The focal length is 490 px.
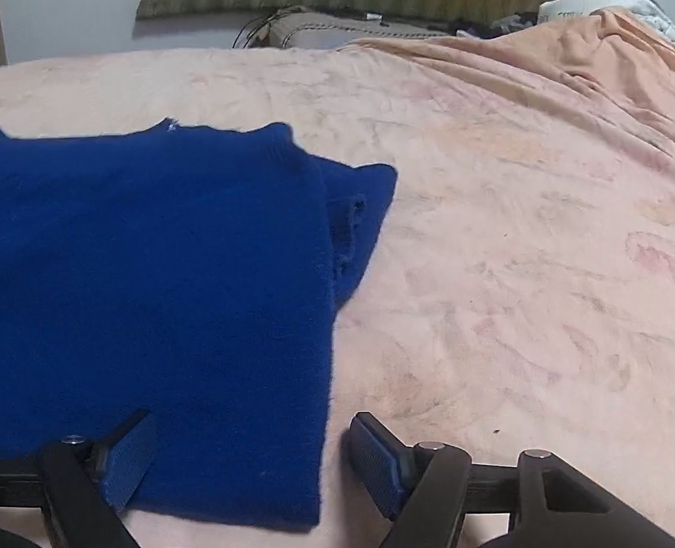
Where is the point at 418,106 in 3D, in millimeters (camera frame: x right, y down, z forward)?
(82, -162, 450)

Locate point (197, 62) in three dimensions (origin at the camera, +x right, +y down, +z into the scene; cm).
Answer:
(-16.9, -27.3, 56.0)

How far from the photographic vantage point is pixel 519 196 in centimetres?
31.0

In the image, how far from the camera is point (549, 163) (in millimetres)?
364

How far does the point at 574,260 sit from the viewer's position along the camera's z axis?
0.254 meters

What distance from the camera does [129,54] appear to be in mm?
615

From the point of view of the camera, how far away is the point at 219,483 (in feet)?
0.374

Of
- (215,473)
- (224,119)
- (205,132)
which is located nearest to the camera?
(215,473)

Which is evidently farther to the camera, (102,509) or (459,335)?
(459,335)

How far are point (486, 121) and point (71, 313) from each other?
1.299 ft

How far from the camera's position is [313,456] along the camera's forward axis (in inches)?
4.87

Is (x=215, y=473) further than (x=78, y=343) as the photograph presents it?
No

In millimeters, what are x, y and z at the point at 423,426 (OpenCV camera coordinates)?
(31, 52, 160)

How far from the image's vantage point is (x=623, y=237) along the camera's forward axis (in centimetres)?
28.1

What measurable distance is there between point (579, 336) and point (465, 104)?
333 millimetres

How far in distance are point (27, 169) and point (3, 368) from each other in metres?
0.190

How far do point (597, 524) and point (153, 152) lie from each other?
303mm

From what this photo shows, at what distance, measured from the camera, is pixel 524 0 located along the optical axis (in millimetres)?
1406

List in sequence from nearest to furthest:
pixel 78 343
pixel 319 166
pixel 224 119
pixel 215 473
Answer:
pixel 215 473, pixel 78 343, pixel 319 166, pixel 224 119

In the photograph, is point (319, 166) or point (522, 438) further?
point (319, 166)

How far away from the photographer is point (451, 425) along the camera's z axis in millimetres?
162

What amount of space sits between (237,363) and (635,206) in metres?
0.323

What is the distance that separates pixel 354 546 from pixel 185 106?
0.400 m
